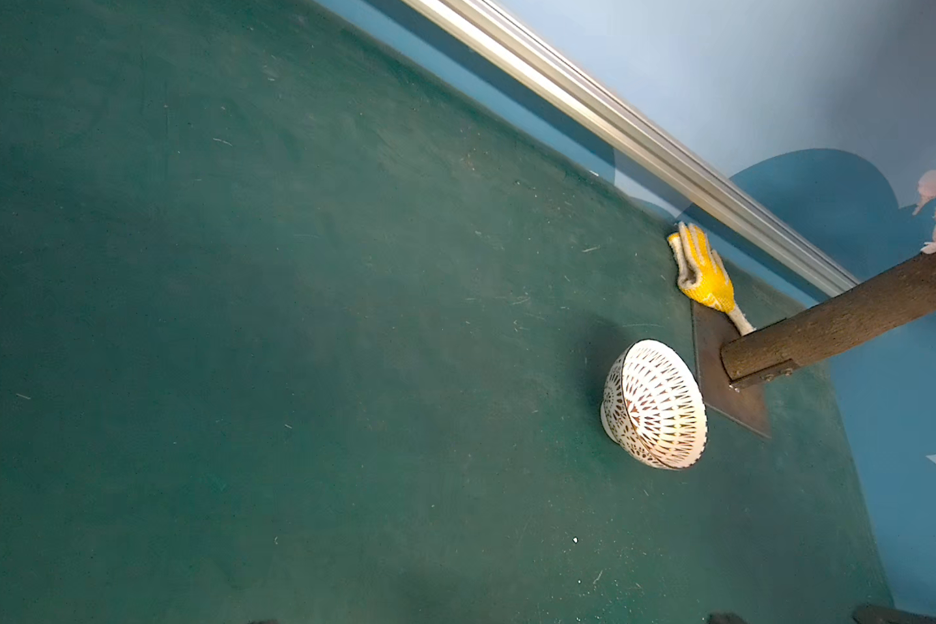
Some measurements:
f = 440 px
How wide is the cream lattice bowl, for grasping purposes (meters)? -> 0.113 meters
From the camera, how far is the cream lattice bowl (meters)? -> 0.402 meters
